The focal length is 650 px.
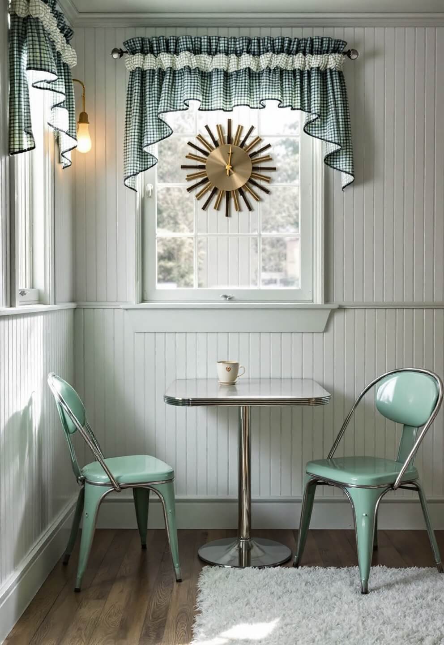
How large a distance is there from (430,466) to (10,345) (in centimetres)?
223

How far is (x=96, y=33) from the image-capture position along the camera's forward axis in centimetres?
329

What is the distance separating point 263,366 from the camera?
3.37 m

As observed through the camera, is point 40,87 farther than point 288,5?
No

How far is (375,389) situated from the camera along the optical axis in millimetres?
3365

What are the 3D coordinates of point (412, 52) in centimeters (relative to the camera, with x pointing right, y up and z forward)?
(98, 138, 331)

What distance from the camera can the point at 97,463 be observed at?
2.82 meters

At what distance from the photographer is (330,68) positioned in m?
3.23

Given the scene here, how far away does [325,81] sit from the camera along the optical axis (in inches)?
128

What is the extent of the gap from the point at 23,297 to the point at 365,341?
173 cm

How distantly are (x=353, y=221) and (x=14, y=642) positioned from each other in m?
2.41

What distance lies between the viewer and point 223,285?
3422 millimetres

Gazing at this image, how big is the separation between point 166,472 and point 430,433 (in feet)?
4.84

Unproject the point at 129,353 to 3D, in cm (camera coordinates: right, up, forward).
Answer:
(-48, -16, 339)

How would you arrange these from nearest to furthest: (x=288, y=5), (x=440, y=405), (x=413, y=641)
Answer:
(x=413, y=641)
(x=440, y=405)
(x=288, y=5)

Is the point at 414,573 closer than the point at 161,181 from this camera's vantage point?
Yes

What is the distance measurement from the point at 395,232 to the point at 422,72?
0.82m

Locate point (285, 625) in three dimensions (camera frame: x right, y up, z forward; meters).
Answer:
(0.23, -1.08, 2.30)

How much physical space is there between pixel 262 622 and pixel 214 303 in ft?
5.09

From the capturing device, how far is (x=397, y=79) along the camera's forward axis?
3316 mm

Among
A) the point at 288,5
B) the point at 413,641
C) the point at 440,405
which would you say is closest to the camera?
the point at 413,641

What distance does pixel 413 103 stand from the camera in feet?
10.9

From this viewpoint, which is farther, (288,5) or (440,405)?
(288,5)
